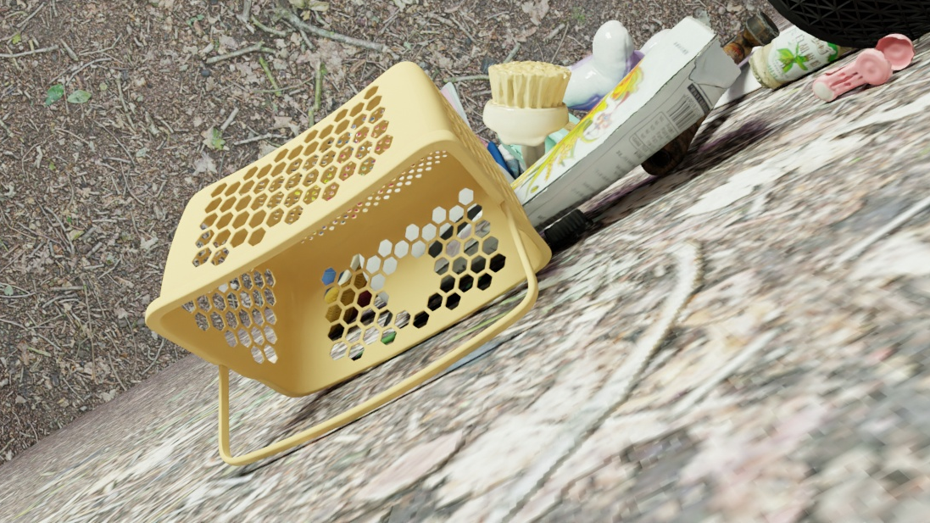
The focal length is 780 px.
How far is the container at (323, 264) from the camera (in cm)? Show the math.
Edge pixels: (157, 333), (471, 129)
Actual size parallel to the image plane ≈ 20.0 cm
Size in pixels = √((471 - 157)² + (333 - 129)²) = 374 px
Distance = focal length × actual size / size in pixels = 780 × 20.0 / 374 = 41.7 cm
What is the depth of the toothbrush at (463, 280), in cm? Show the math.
Edge pixels: (331, 354), (585, 214)
Actual size parallel to the image plane ≈ 18.9 cm
Size in pixels = √((585 - 331)² + (354 - 214)²) = 290 px
Distance = focal length × actual size / size in pixels = 780 × 18.9 / 290 = 50.8 cm
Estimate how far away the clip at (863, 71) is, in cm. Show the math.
Edge pixels: (818, 98), (911, 40)
Actual size parallel to the image plane ≈ 6.3 cm
Size in pixels = √((911 - 818)² + (98 - 40)²) = 110 px
Distance = focal length × actual size / size in pixels = 780 × 6.3 / 110 = 44.7 cm
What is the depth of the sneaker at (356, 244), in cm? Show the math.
Edge pixels: (356, 97), (356, 363)
Actual size parallel to the image plane ≈ 23.9 cm
Size in pixels = 363 - 97 = 266 px
Distance = focal length × actual size / size in pixels = 780 × 23.9 / 266 = 70.1 cm
